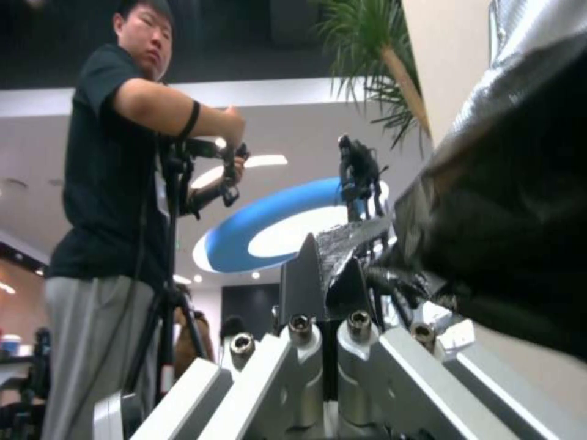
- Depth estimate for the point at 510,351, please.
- About 51.9 cm.
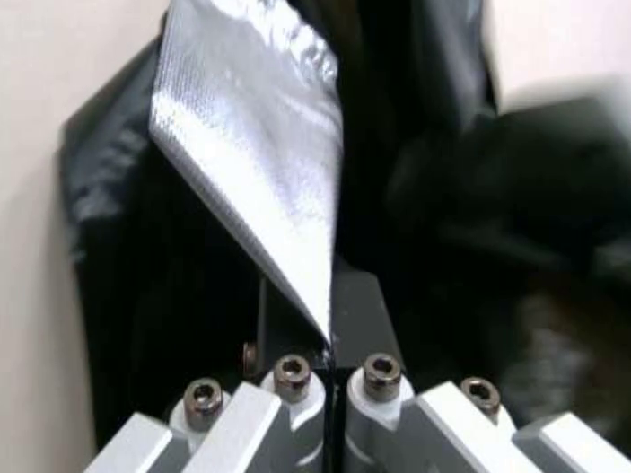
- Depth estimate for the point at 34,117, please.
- About 24.8 cm.
